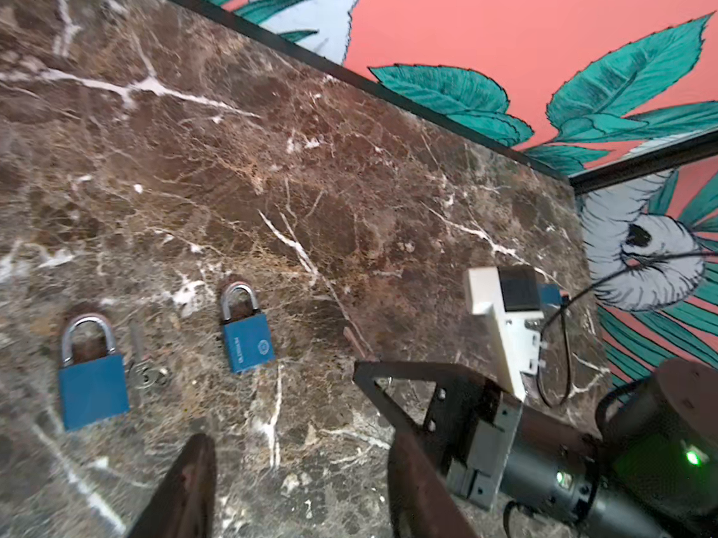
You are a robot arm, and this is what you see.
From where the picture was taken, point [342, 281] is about 42 centimeters away.
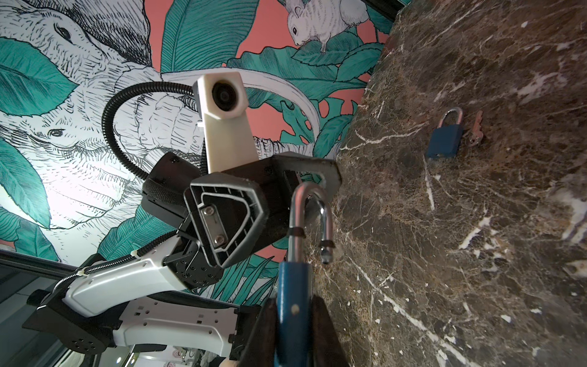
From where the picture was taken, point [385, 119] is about 42 centimeters away.
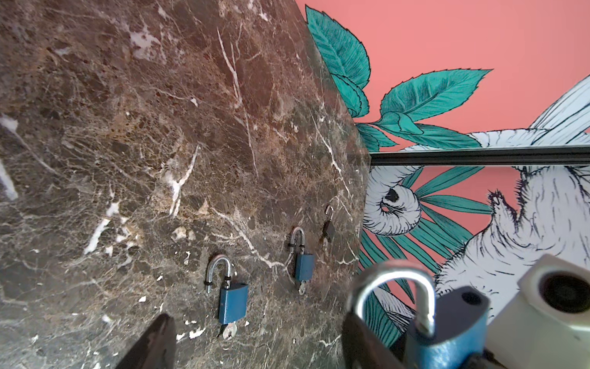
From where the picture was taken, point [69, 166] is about 16 centimeters away.
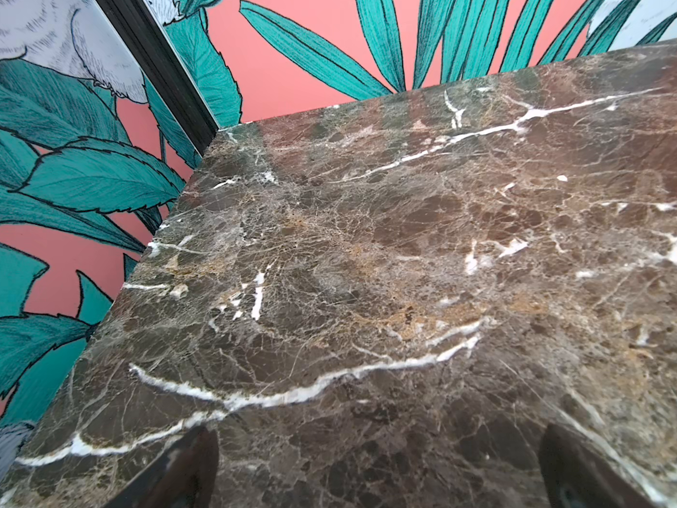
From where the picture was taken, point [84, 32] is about 35 centimeters away.
